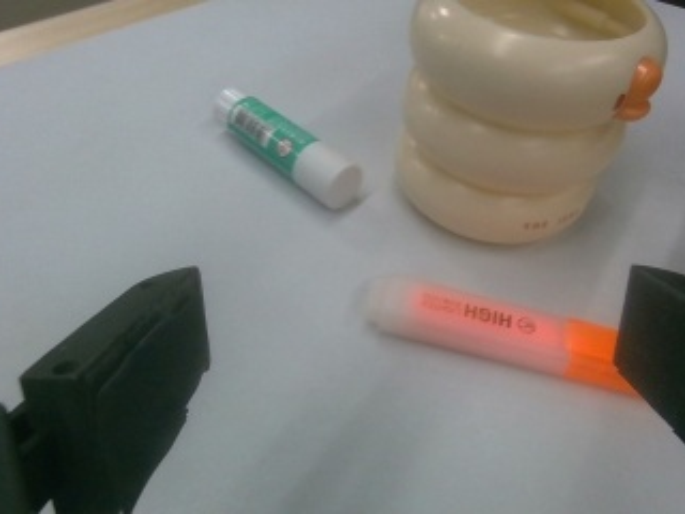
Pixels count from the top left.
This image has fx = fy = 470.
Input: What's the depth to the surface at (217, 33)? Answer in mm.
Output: 359 mm
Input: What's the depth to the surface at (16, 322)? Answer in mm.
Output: 194 mm
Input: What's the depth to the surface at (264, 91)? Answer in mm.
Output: 310 mm
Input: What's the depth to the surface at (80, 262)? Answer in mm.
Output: 214 mm
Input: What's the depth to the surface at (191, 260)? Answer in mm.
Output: 217 mm
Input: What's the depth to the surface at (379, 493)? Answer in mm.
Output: 154 mm
